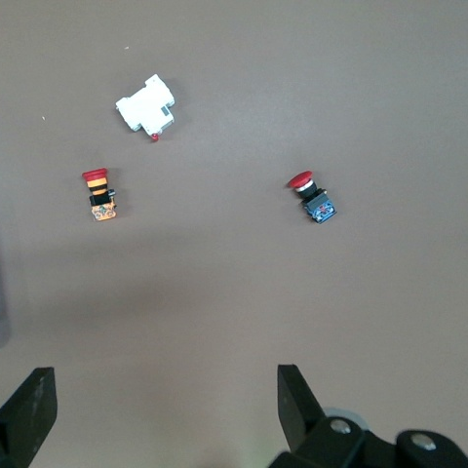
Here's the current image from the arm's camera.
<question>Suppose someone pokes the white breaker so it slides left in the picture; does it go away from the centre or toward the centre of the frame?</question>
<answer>Away from the centre.</answer>
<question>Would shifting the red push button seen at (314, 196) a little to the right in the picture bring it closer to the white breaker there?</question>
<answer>No.</answer>
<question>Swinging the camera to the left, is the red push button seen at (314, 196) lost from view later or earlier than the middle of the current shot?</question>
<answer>Earlier.</answer>
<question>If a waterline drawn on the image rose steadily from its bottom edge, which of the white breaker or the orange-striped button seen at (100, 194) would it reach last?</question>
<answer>The white breaker.</answer>
